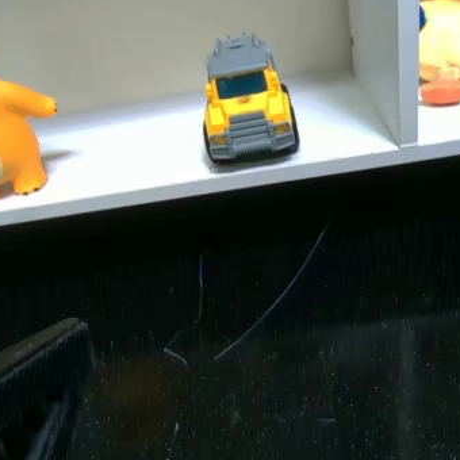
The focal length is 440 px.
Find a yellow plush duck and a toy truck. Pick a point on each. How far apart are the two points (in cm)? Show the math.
Yellow plush duck: pixel (456, 29), depth ~ 32.3 cm
Toy truck: pixel (249, 126), depth ~ 28.4 cm
Offset in the image plane ~ 17.1 cm
Depth offset = 32.3 - 28.4 = 3.9 cm
Distance = sqrt(offset in the image plane**2 + depth offset**2) = sqrt(17.1**2 + 3.9**2) = 17.5 cm
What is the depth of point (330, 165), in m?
0.300
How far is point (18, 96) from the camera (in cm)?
31.2
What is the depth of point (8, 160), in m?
0.307
